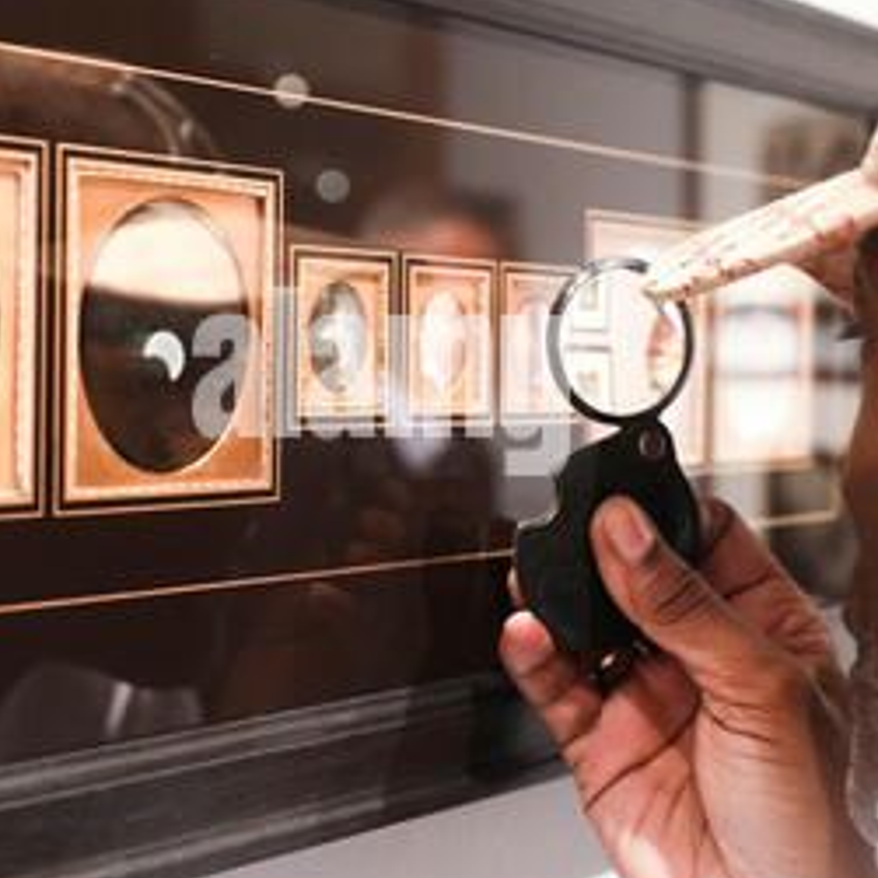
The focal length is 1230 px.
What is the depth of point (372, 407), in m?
0.30
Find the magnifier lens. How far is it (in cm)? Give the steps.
Location: (620, 344)
Edge pixels: (606, 271), (634, 414)
Size in pixels = √((634 - 606)² + (414 - 271)²) = 146 px
Physical size ≈ 3.9 cm
Distance from the camera = focal length · physical size / size in pixels = 1230 · 3.9 / 146 = 32.9 cm
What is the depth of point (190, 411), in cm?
27.5
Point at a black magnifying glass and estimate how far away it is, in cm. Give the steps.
Location: (631, 463)
Edge pixels: (582, 652), (634, 260)
Size in pixels = √((634 - 582)² + (652 - 260)²) = 395 px
Physical size ≈ 10.4 cm
Distance from the camera = focal length · physical size / size in pixels = 1230 · 10.4 / 395 = 32.4 cm
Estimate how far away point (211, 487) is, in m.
0.28
